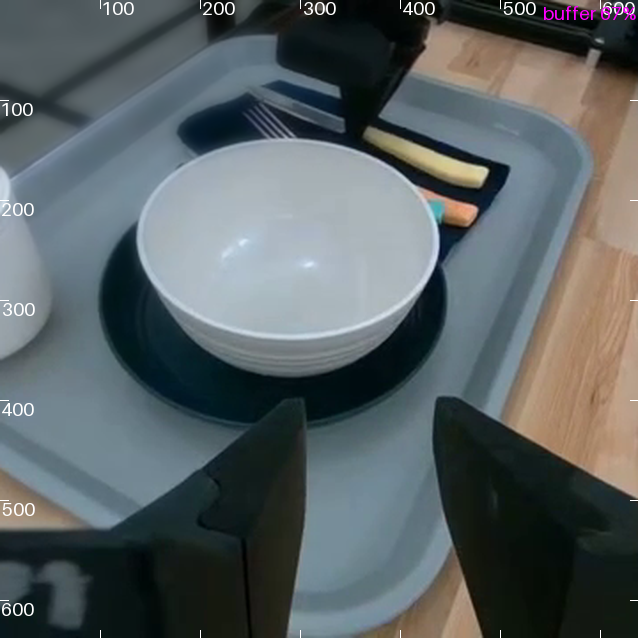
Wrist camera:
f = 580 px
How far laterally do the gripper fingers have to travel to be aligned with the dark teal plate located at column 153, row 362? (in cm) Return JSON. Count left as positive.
{"left_cm": 10}

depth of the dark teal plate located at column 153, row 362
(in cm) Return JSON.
{"estimate_cm": 30}

